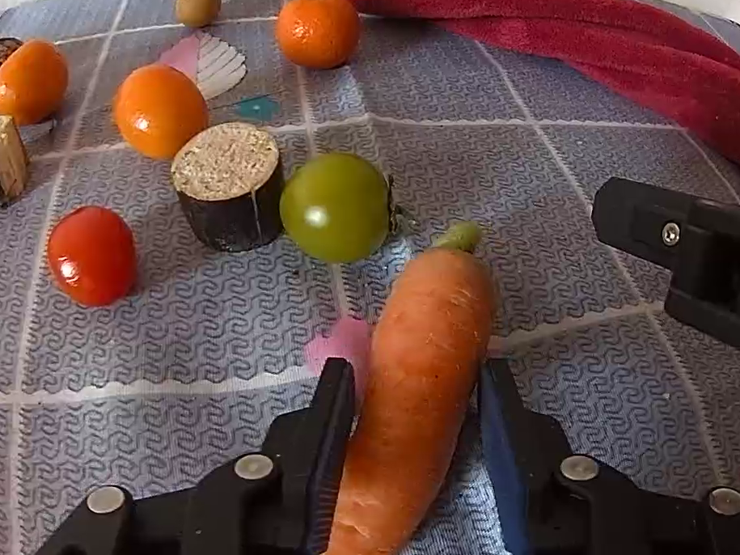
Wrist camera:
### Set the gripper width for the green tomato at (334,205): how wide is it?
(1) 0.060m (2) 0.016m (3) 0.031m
(3) 0.031m

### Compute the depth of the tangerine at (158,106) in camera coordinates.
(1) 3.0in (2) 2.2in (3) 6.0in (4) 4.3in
(3) 6.0in

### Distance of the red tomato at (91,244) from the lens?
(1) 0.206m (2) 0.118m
(2) 0.118m

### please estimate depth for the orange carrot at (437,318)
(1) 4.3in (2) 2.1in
(1) 4.3in

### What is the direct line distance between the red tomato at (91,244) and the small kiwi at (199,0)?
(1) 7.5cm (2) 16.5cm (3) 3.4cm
(2) 16.5cm

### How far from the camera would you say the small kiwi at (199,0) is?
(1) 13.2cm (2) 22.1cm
(2) 22.1cm

